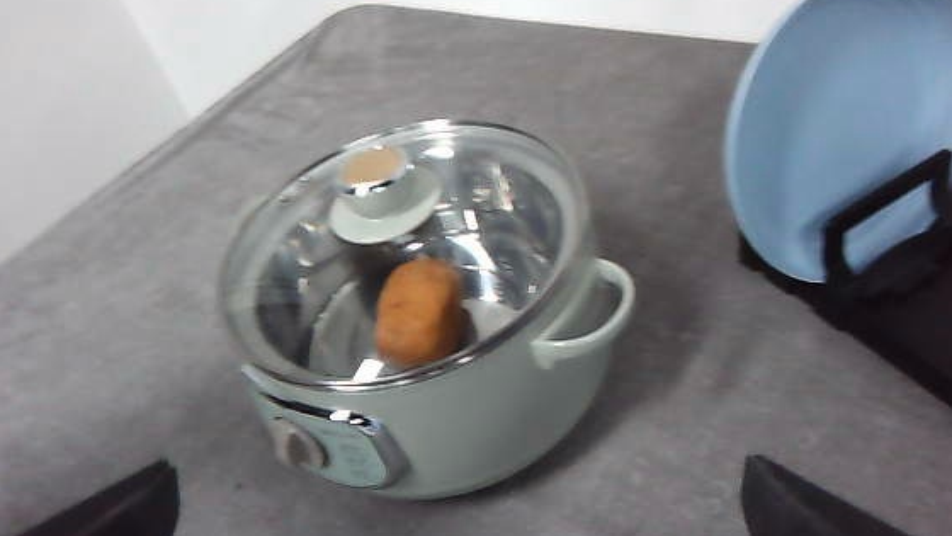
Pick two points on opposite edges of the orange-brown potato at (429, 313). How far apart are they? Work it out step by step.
Actual span ≈ 5.7 cm
Edges: (378, 313), (463, 313)
Apparent span = 463 - 378 = 85 px
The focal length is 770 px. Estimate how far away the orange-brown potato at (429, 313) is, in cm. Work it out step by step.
Distance from the camera = focal length * actual span / apparent span = 770 * 5.7 / 85 = 51.6 cm
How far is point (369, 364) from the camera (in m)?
0.52
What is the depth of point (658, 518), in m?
0.45
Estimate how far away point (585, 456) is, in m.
0.49
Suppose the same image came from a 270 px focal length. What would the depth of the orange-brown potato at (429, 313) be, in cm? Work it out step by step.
Distance from the camera = focal length * actual span / apparent span = 270 * 5.7 / 85 = 18.1 cm
